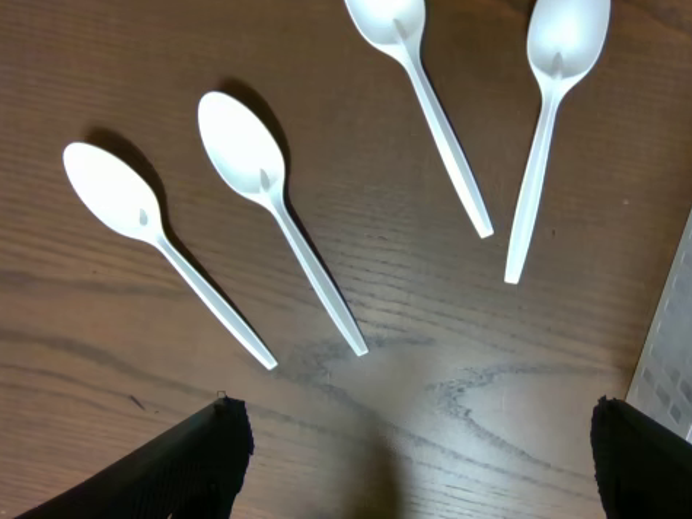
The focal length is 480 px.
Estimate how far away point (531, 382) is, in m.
0.285
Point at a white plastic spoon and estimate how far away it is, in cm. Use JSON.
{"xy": [114, 191], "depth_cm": 26.6}
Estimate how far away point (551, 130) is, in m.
0.249
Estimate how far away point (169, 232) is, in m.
0.280
